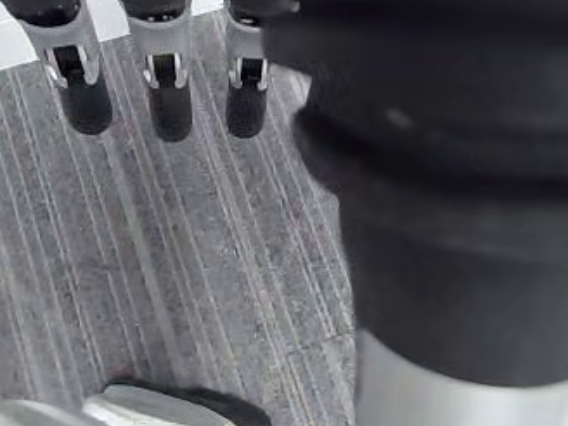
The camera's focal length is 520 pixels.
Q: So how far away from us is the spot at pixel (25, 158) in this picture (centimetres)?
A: 55.8 centimetres
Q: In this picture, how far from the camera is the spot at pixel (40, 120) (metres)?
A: 0.562 metres
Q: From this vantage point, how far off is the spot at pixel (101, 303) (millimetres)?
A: 557 millimetres
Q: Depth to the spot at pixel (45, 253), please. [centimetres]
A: 55.4 centimetres
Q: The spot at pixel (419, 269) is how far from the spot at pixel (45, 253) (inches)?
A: 22.1 inches
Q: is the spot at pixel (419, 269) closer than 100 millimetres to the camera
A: Yep
